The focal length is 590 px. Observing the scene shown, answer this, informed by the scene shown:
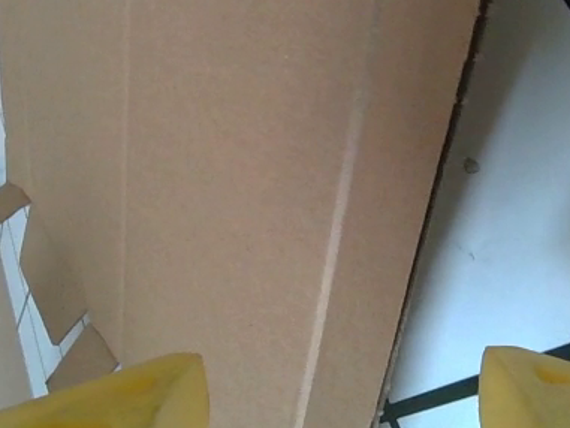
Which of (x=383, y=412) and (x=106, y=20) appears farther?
(x=106, y=20)

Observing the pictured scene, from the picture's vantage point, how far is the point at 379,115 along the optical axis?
0.139 m

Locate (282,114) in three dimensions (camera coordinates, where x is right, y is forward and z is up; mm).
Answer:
(-1, 175, 30)

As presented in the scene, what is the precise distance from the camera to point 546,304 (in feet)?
0.372

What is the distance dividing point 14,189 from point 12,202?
0.012 metres

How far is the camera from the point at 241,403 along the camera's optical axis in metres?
0.227

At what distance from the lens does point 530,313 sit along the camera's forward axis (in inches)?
4.60

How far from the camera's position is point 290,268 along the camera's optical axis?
0.605 ft

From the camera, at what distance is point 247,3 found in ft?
0.591

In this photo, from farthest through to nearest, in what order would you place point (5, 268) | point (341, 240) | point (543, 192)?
1. point (5, 268)
2. point (341, 240)
3. point (543, 192)

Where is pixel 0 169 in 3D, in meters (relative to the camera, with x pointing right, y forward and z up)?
(-0.295, 0.635, 0.047)

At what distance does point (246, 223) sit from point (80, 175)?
0.203 meters

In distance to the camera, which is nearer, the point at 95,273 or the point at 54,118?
the point at 95,273

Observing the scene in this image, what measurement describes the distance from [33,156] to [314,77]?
0.366 meters

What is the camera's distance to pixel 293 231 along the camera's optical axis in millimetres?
181

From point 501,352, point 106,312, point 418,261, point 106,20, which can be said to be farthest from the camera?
point 106,312

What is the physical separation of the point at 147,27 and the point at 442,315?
7.05 inches

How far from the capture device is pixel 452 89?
0.119 metres

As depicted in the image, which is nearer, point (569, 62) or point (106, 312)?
point (569, 62)

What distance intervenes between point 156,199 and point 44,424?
200 mm

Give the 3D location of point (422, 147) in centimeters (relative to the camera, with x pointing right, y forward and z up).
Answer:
(3.1, 12.9, 1.5)

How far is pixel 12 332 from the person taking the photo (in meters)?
0.756

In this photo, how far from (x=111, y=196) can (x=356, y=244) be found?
0.676 ft
